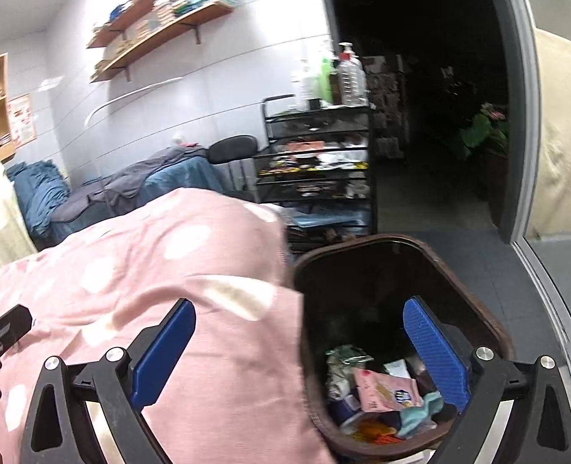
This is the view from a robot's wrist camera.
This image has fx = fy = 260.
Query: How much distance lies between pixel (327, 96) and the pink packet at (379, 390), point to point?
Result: I'd say 86.2 cm.
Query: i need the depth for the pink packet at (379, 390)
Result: Looks like 34.1 cm.
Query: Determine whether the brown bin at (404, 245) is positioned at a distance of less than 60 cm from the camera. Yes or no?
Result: Yes.
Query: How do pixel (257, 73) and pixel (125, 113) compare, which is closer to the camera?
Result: Should be pixel (257, 73).
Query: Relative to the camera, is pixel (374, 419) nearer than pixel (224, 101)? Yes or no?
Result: Yes.
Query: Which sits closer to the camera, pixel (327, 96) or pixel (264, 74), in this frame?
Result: Pixel (327, 96) is nearer.
